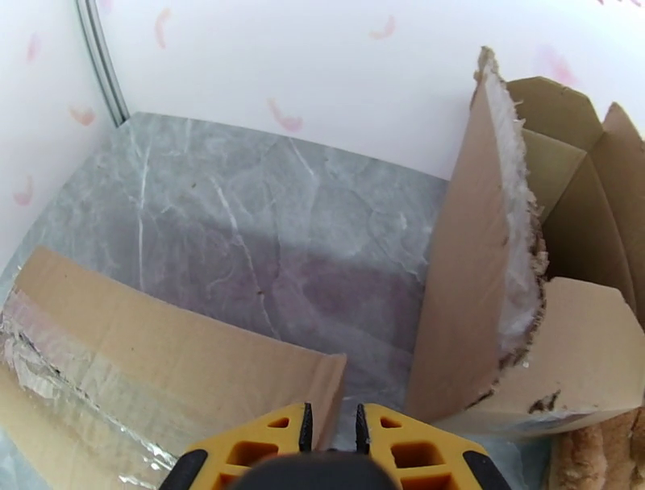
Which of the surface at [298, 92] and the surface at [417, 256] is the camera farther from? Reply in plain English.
Of the pair the surface at [298, 92] and the surface at [417, 256], the one farther out is the surface at [298, 92].
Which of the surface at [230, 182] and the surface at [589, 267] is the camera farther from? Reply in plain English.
Of the pair the surface at [230, 182] and the surface at [589, 267], the one farther out is the surface at [230, 182].
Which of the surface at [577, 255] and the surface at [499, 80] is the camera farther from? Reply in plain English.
Of the pair the surface at [577, 255] and the surface at [499, 80], the one farther out is the surface at [577, 255].
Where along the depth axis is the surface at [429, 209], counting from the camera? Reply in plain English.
Looking through the camera, the surface at [429, 209] is about 408 millimetres away.
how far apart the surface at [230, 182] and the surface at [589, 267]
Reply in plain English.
Taking depth into account, the surface at [230, 182] and the surface at [589, 267] are 422 millimetres apart.
